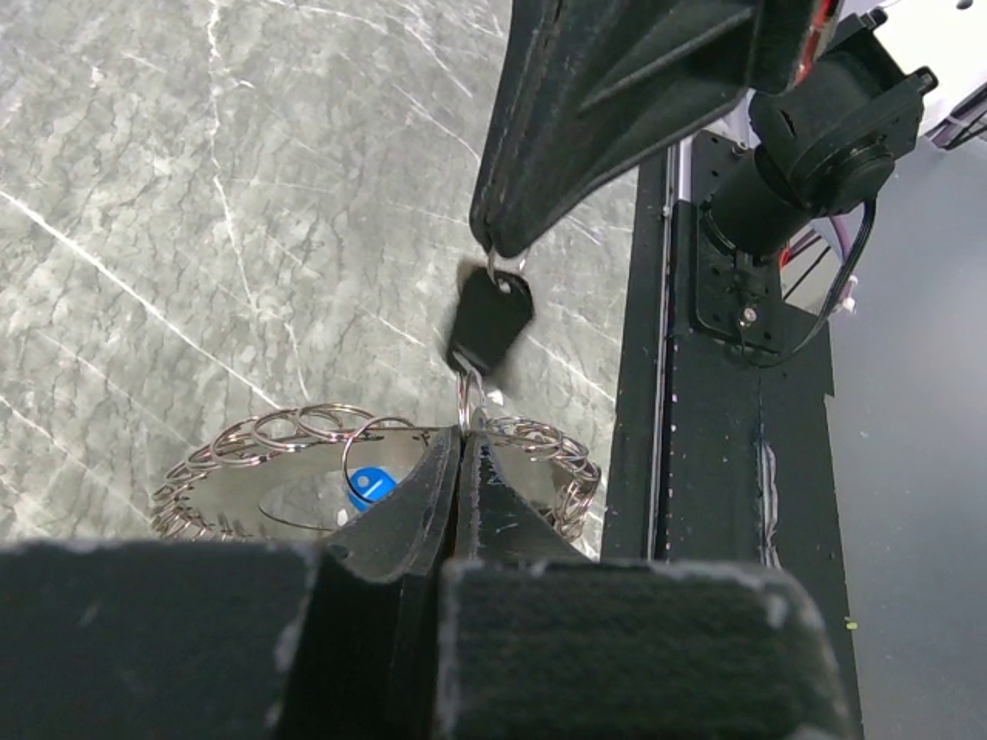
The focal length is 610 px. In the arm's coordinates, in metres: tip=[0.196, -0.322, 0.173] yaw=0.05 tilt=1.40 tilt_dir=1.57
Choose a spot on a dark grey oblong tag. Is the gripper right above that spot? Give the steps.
Dark grey oblong tag: at (491, 321)
Spot straight below the gripper: (391, 571)
Error right in the image ≈ 0.001 m
Error up in the image ≈ 0.027 m
Image right, in the arm's axes = (cos(yaw), sin(yaw)) = (cos(0.05), sin(0.05)) = (0.999, 0.050)
Image up, in the arm's axes = (-sin(yaw), cos(yaw)) = (-0.050, 0.999)
Move = error right × image right + error up × image up = 0.001 × (0.999, 0.050) + 0.027 × (-0.050, 0.999) = (0.000, 0.027) m
Goal = tip + move = (0.196, -0.322) + (0.000, 0.027) = (0.196, -0.295) m
Distance to move = √(0.000² + 0.027²) = 0.027 m
Lined up (within 0.02 m)? 0.027 ≥ 0.02, so no
